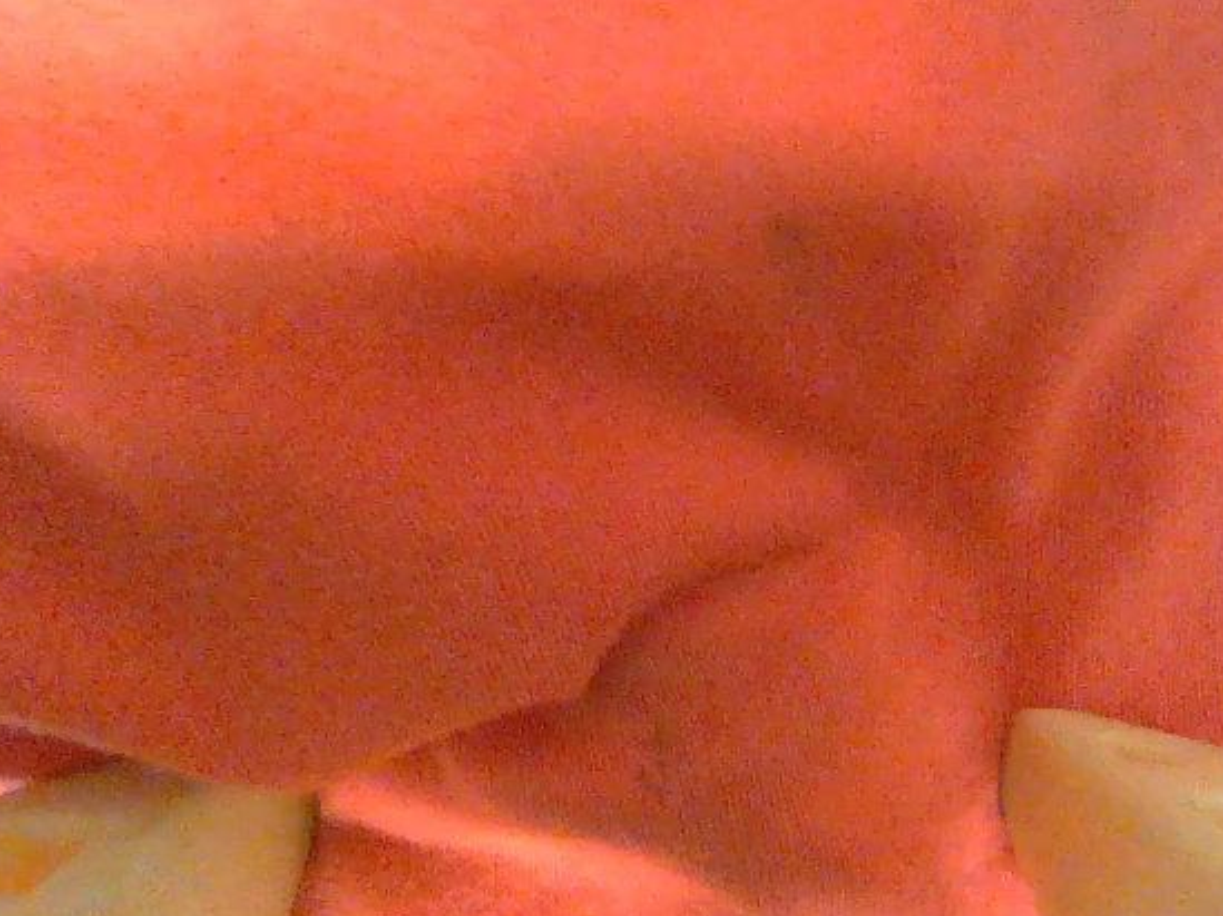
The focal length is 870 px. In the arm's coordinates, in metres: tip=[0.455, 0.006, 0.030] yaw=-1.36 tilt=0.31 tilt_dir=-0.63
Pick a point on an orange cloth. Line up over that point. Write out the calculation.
Orange cloth: at (357, 246)
Spot straight below the gripper: (659, 756)
Gap right in the picture ≈ -0.026 m
Gap up in the picture ≈ 0.055 m
Picture right, in the arm's axes = (cos(yaw), sin(yaw)) = (cos(-1.36), sin(-1.36)) = (0.209, -0.978)
Picture up, in the arm's axes = (-sin(yaw), cos(yaw)) = (0.978, 0.209)
Move = gap right · picture right + gap up · picture up = -0.026 · (0.209, -0.978) + 0.055 · (0.978, 0.209) = (0.048, 0.037) m
Goal = tip + move = (0.455, 0.006) + (0.048, 0.037) = (0.503, 0.043) m
Distance to move = √(0.048² + 0.037²) = 0.061 m
Lined up already (within 0.02 m)? 0.061 ≥ 0.02, so no
